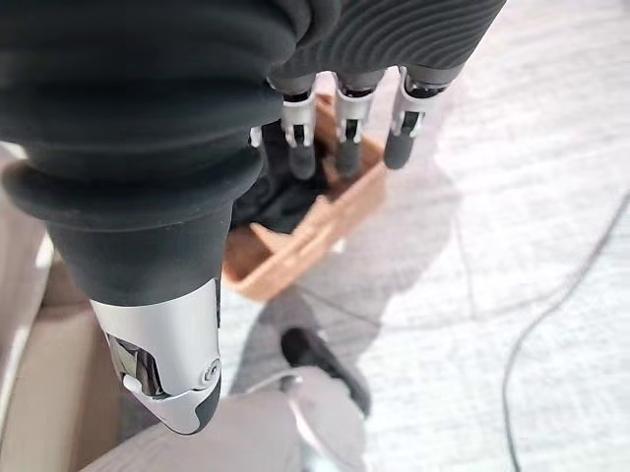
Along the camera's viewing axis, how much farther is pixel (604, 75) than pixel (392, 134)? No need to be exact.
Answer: 545mm.
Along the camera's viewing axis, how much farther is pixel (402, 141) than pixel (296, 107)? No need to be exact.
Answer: 31mm.
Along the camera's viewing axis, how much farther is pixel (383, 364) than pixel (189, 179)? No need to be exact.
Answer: 509mm.
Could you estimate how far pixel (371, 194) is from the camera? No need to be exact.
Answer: 481mm.
